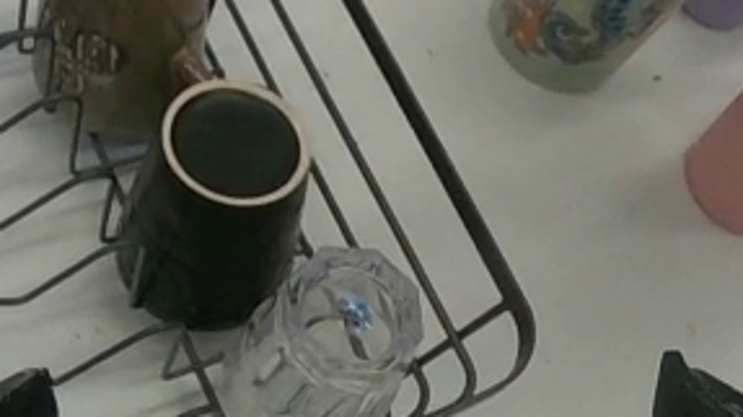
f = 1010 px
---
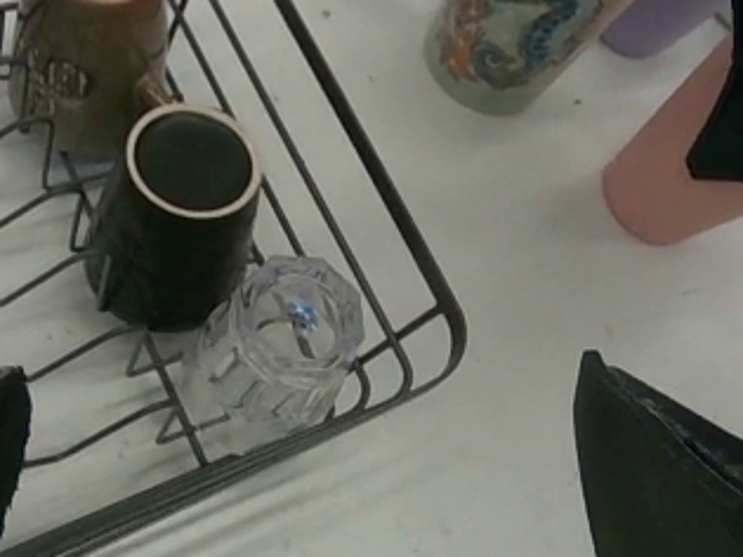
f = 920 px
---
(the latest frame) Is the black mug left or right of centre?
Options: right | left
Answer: left
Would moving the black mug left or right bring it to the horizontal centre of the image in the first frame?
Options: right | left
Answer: right
